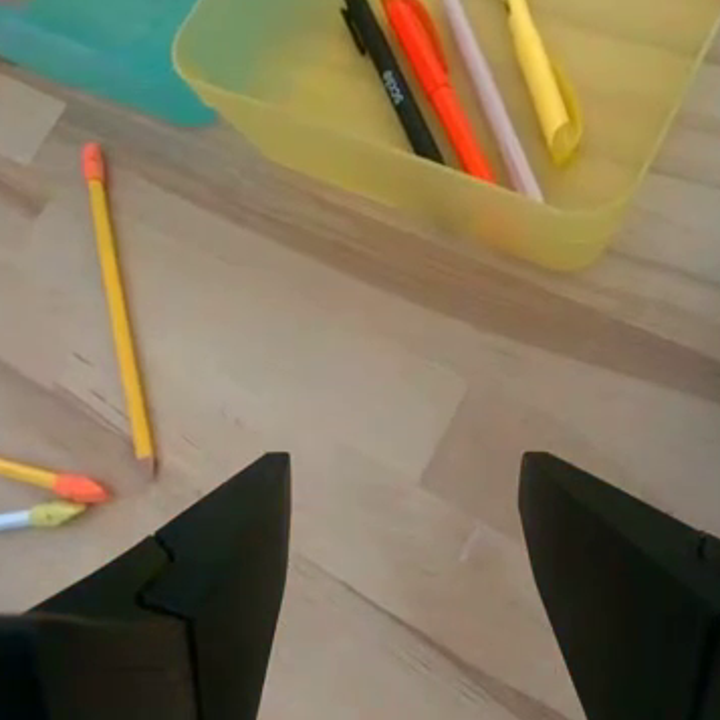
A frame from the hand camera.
**Say the move that gets the fingers lined up with the yellow bin at (464, 182). A rough figure will do. Write numbers in words.**
two centimetres to the right, then four centimetres up

**What's the distance from my viewpoint to the yellow bin at (464, 182)? A rough figure will do. Write numbers in words.**
twenty-one centimetres

